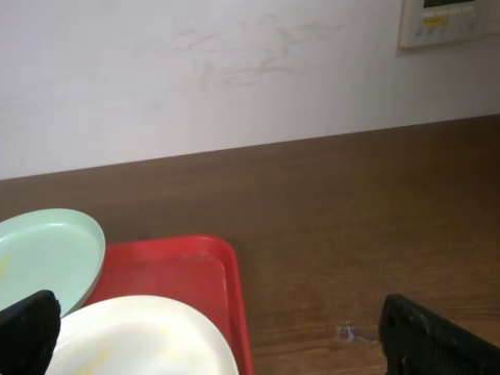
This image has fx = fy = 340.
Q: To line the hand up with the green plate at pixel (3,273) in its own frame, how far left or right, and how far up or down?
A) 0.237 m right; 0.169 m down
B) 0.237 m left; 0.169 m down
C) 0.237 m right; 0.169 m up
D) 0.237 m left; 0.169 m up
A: B
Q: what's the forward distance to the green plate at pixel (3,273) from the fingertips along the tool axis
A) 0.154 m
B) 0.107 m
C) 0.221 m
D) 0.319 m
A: C
